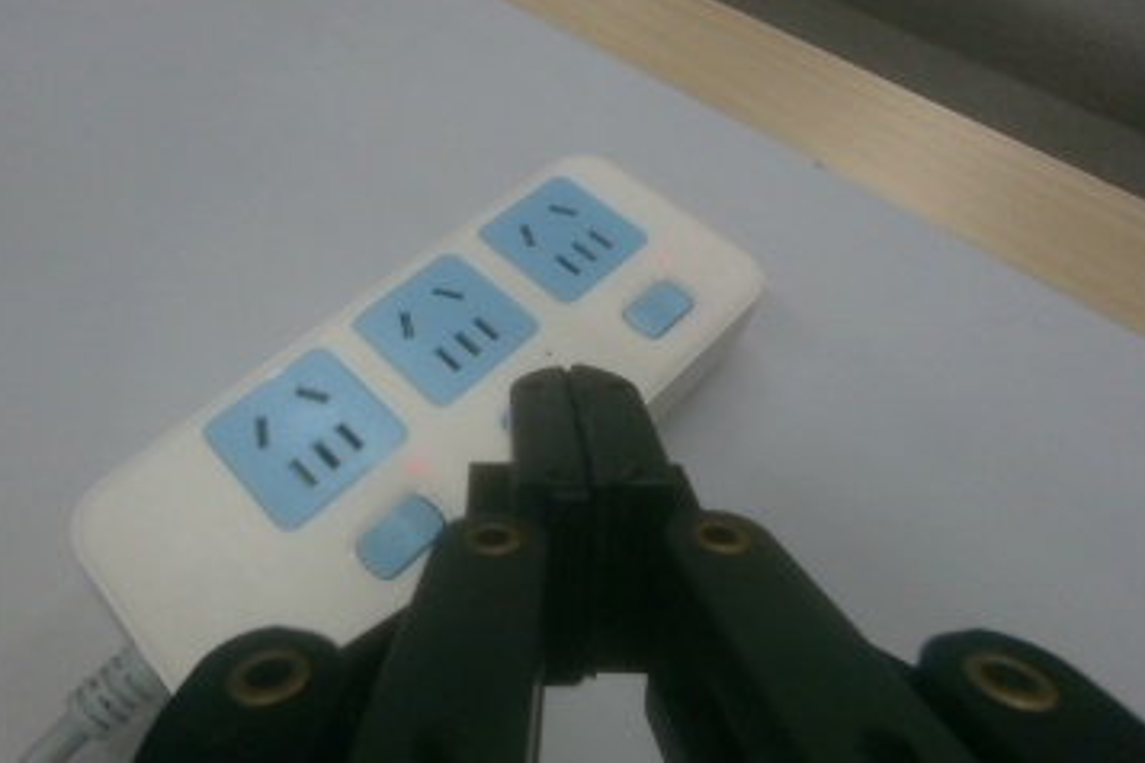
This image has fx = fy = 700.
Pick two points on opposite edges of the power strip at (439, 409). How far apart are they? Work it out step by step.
Physical size ≈ 16.5 cm
Edge pixels: (130, 628), (701, 225)
Size in the image = sqrt((701 - 130)^2 + (628 - 225)^2) = 699 px
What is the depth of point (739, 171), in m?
0.243
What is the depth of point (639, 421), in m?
0.096
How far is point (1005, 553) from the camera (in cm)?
17.5
